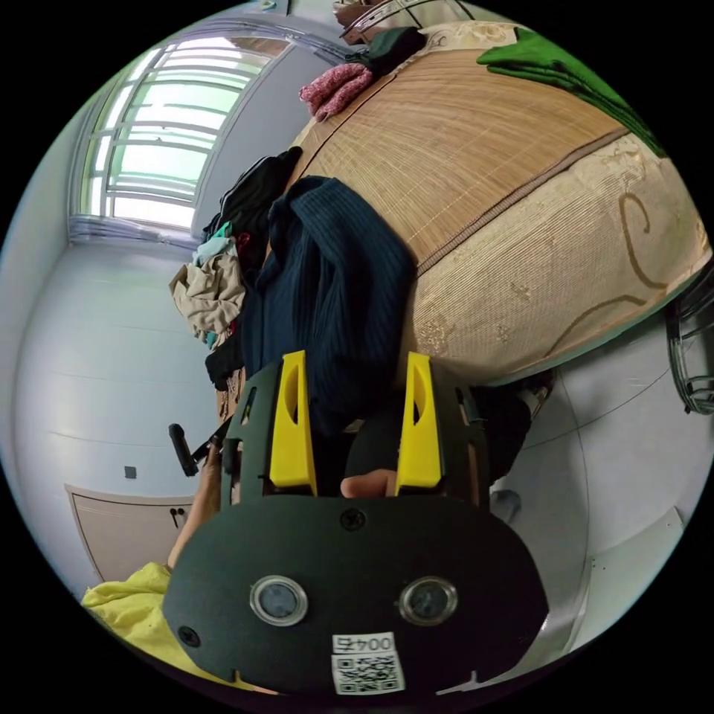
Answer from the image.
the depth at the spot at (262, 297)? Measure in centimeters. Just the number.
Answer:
61.1
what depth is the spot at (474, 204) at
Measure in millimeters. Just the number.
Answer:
145
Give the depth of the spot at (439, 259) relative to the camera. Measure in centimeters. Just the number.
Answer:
17.5
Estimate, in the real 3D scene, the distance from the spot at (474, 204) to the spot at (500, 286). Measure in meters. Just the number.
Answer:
0.087
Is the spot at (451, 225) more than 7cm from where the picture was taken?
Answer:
yes
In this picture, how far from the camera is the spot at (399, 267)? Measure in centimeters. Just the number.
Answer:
20.3
